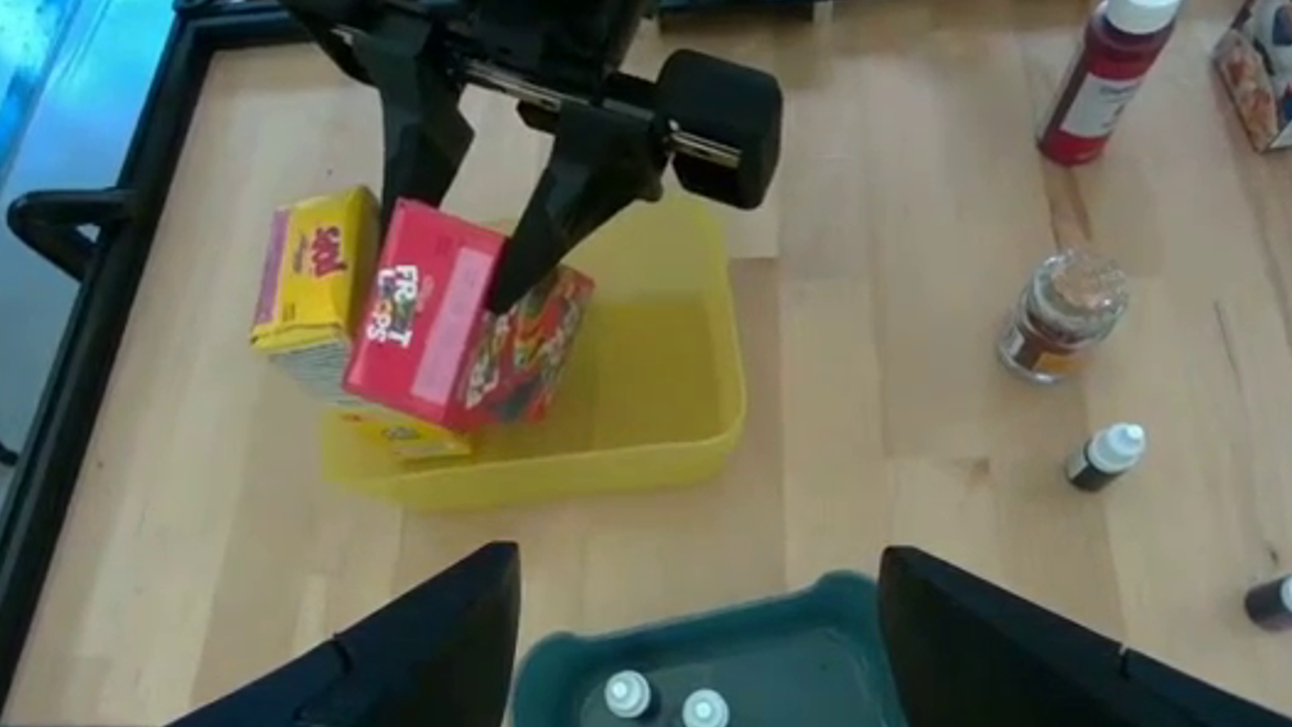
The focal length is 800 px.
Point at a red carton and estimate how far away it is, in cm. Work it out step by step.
Pixel: (455, 322)
Endpoints: (430, 421), (499, 235)
Span in pixels = √((499 − 430)² + (421 − 235)²) = 198 px
Real span ≈ 6.9 cm
Distance = focal length × real span / span in pixels = 800 × 6.9 / 198 = 27.9 cm
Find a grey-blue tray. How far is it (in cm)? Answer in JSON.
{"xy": [566, 703], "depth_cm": 33.0}
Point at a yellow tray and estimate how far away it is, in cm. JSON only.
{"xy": [654, 421], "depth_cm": 39.9}
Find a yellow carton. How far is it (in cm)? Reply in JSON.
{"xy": [318, 268], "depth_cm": 30.3}
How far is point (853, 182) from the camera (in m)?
0.437
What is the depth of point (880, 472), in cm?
37.4
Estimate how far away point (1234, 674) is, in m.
0.322
